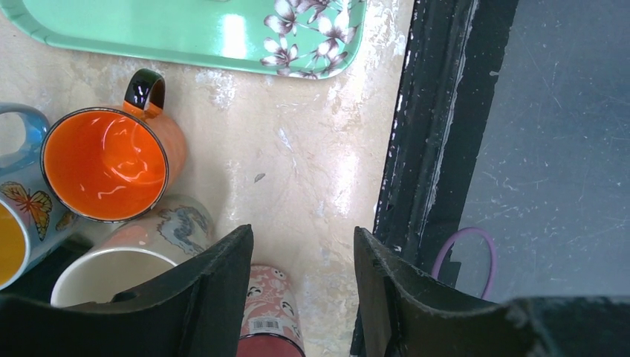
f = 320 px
1. To reach the pink mug located at x=271, y=309, does the cream mug located at x=111, y=276 need to go left or right, judging by the image? Answer in JSON.
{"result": "right"}
2. quick one: does the orange mug located at x=104, y=165 have to move left or right to line up with the gripper? Answer in JSON.
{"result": "right"}
3. Does the butterfly mug located at x=18, y=201 sit right of your fingertips? Answer in JSON.
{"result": false}
4. Is the gripper's fingertip position past the butterfly mug located at x=18, y=201 after moving 3.2 cm forward? Answer in JSON.
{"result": false}
